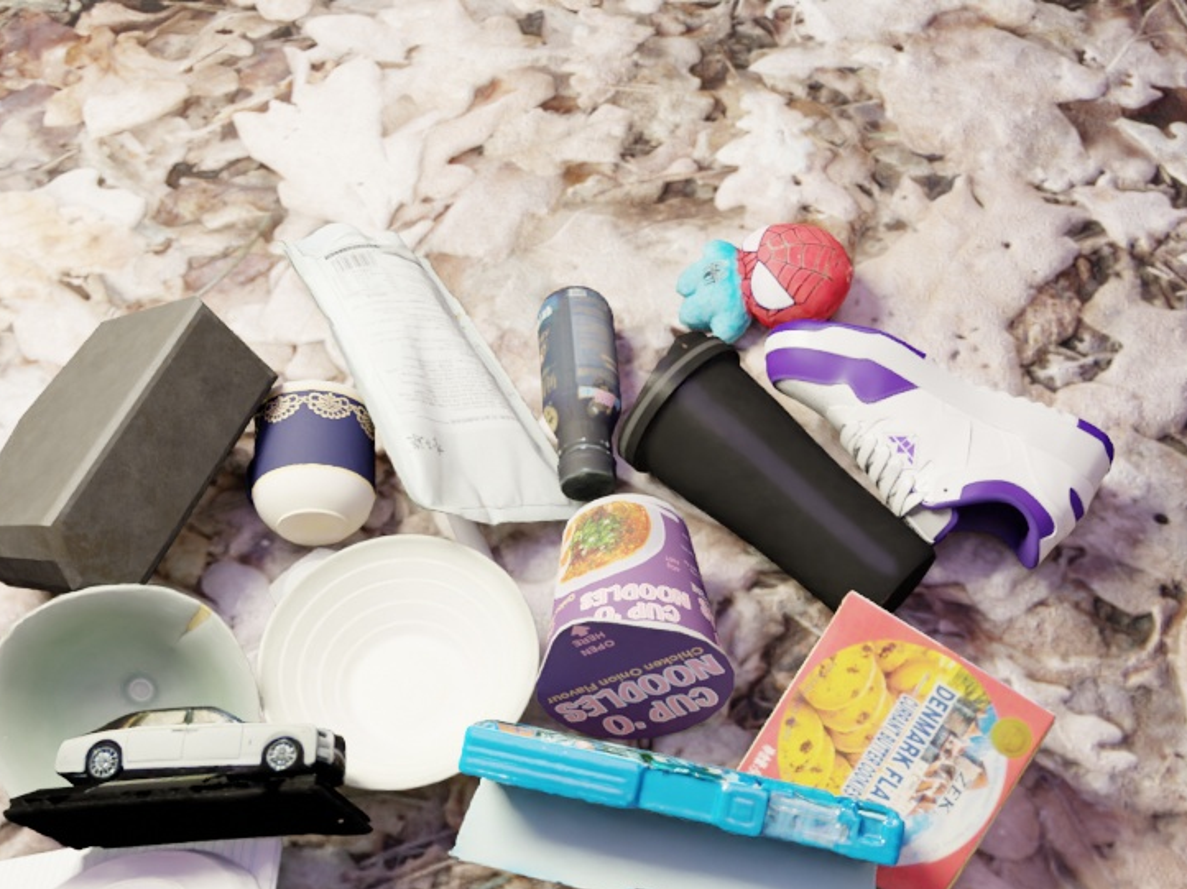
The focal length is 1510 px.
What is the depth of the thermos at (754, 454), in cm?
100.1
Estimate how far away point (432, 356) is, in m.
1.03
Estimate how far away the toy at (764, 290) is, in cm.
110.6
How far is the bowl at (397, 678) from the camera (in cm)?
96.3
